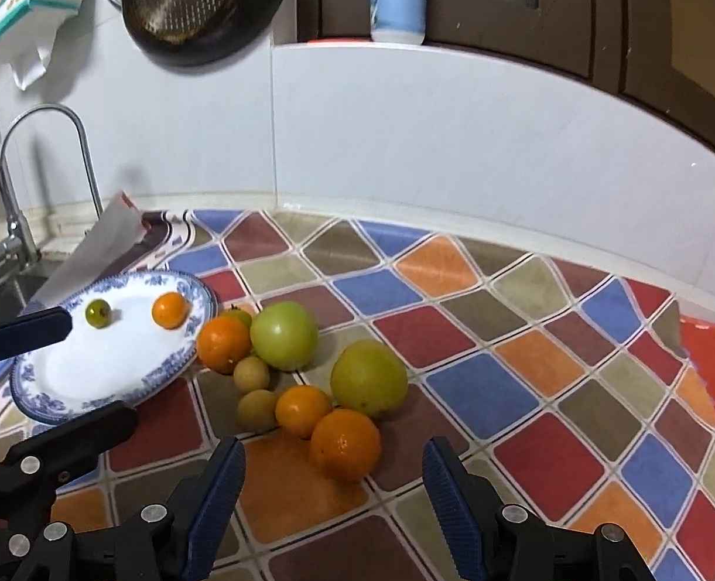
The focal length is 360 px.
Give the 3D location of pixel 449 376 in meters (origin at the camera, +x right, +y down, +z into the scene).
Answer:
(0.072, 0.065, 0.268)

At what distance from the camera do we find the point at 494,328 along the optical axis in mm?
324

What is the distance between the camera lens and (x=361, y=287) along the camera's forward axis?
36.9cm

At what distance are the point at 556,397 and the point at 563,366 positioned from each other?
43 mm

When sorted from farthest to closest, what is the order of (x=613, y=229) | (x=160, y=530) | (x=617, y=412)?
1. (x=613, y=229)
2. (x=617, y=412)
3. (x=160, y=530)

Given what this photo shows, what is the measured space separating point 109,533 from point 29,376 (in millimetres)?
287

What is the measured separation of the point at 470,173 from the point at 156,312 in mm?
349

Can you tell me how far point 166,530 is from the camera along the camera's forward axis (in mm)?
60

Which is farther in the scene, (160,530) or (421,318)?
(421,318)

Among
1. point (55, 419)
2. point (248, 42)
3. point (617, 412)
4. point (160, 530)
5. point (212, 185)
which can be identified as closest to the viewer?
point (160, 530)

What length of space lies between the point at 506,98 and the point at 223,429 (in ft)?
1.32

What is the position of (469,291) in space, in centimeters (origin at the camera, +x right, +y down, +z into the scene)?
(12.1, -0.1, 38.0)

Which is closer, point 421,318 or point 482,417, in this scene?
point 482,417

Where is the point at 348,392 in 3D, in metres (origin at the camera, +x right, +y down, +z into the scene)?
(-0.005, 0.061, 0.210)

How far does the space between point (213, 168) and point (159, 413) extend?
1.092ft

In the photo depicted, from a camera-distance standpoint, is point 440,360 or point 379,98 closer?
point 440,360

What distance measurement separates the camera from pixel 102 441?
0.10 m

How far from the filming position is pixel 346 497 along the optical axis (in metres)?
0.18

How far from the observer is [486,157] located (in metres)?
0.36

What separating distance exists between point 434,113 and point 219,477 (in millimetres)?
379

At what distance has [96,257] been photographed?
381 mm

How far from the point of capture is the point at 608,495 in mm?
174

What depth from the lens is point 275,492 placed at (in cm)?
17.9
